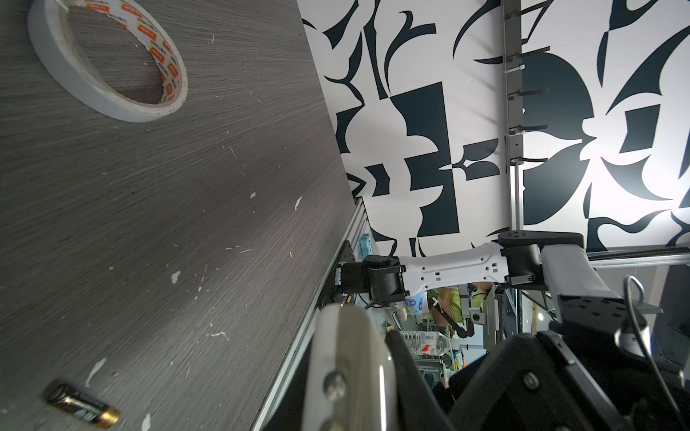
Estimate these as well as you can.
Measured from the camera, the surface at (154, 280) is 8.7 in away.
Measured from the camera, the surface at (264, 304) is 13.4 in away.
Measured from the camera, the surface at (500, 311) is 28.7 in away.
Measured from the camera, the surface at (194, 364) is 9.7 in away.
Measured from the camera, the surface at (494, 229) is 28.8 in away.
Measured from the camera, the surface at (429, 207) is 29.8 in away.
